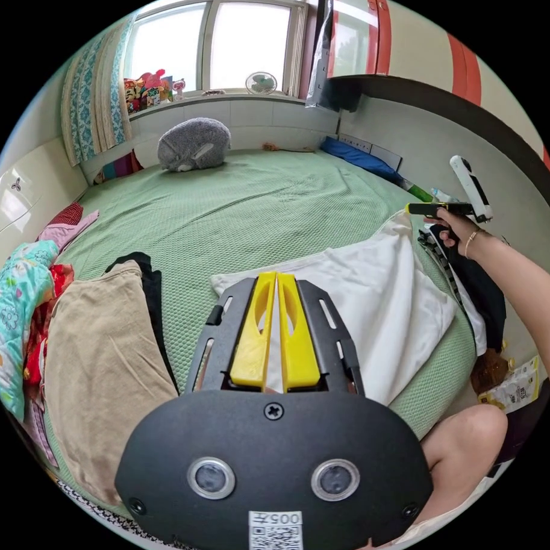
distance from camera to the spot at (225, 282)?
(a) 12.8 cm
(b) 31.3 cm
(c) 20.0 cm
b
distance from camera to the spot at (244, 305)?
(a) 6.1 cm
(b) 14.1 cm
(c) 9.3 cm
c
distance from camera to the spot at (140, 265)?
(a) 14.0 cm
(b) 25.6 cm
b
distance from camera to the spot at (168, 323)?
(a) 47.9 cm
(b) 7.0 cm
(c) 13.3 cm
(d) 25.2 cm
d
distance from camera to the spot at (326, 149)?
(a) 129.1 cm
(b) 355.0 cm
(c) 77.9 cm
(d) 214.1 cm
a
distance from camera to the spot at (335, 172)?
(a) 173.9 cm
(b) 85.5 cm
b
